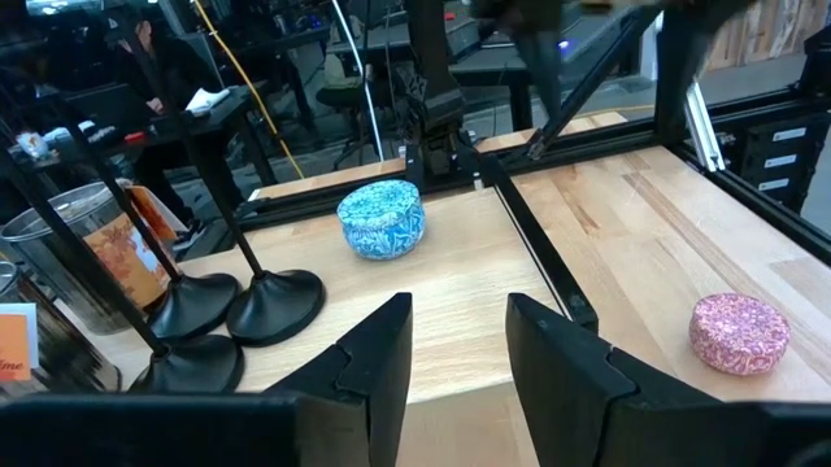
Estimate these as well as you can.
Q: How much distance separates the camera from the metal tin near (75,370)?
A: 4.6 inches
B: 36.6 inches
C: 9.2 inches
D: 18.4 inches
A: C
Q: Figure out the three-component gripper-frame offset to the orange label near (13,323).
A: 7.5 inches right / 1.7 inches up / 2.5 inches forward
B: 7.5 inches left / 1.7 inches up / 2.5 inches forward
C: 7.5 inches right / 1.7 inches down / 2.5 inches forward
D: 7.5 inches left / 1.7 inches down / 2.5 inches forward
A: D
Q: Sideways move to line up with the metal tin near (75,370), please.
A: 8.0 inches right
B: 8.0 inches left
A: B
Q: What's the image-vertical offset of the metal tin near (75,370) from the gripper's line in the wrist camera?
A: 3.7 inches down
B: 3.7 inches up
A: A
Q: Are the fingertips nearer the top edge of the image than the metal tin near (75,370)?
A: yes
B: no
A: A
